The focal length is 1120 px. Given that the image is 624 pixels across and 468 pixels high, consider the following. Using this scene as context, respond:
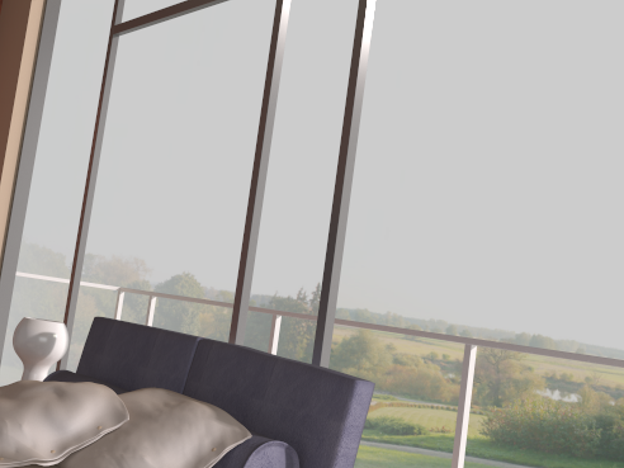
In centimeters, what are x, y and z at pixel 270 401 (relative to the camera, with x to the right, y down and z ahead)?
(-12, 46, 317)

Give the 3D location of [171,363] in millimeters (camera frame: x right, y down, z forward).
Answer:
(-458, 422, 3686)

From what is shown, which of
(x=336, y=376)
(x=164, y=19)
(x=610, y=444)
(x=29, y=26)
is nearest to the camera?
(x=336, y=376)

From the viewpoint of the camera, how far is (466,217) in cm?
2309

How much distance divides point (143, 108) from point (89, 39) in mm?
2006

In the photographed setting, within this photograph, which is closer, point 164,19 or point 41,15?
point 164,19

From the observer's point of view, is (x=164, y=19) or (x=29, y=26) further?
(x=29, y=26)

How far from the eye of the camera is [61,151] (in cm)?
2389

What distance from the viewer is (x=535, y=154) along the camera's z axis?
23.1 meters

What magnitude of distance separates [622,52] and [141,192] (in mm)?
10184

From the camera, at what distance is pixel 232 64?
2375cm

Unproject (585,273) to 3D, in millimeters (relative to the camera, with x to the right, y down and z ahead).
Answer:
(5291, 737, 22821)

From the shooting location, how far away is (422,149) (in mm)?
23280

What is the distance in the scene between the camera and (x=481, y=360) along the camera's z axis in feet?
74.9

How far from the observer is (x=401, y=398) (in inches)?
901

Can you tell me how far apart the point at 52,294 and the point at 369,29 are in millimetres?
20635

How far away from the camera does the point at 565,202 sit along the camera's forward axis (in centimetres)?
2296

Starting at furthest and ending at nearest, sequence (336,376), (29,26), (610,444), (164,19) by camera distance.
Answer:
1. (610,444)
2. (29,26)
3. (164,19)
4. (336,376)

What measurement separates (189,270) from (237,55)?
4689 mm

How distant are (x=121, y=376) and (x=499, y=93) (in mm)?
20090

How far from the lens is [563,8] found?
23290 millimetres

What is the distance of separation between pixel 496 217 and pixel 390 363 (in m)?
3.60

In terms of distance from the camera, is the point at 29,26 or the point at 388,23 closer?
the point at 29,26
